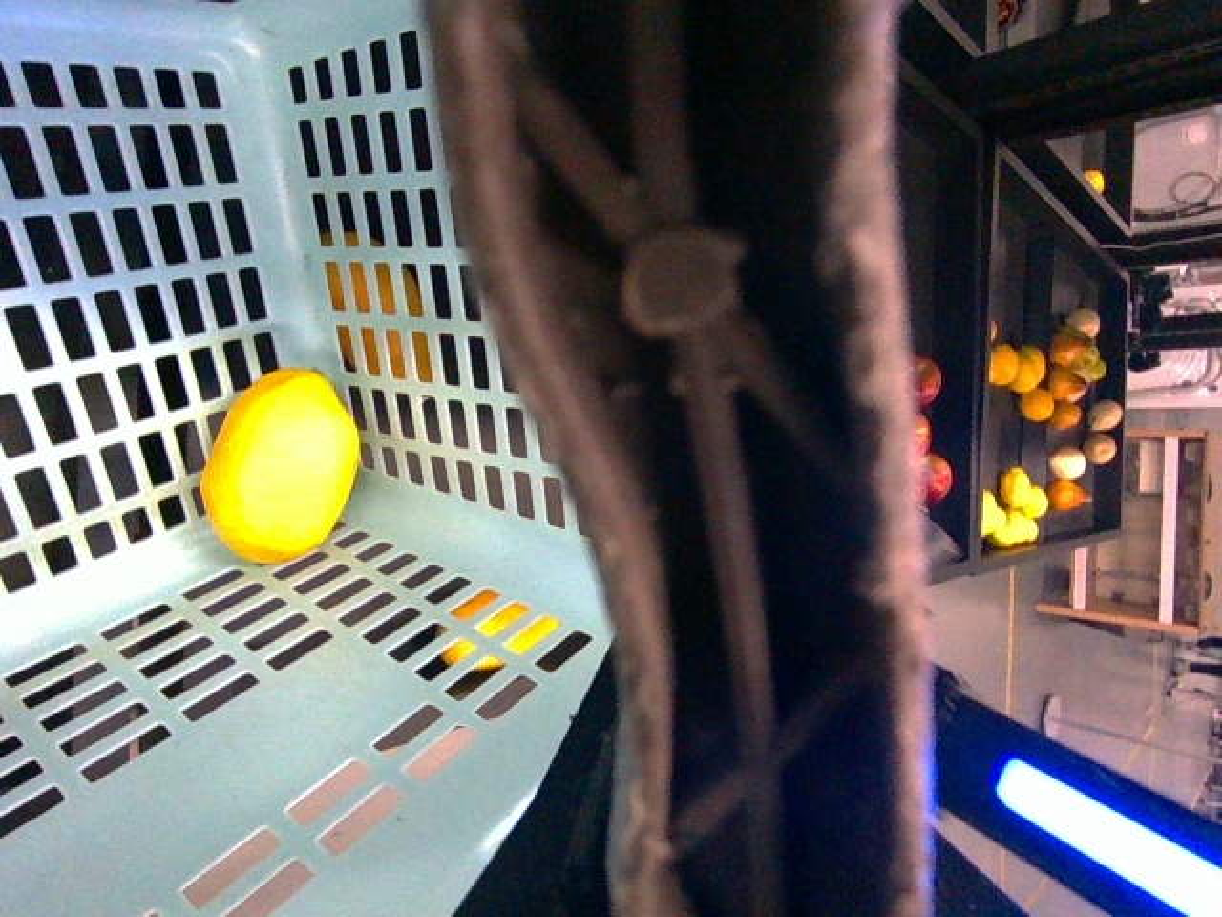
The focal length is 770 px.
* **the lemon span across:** 2.2 in
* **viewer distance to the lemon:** 11.7 in
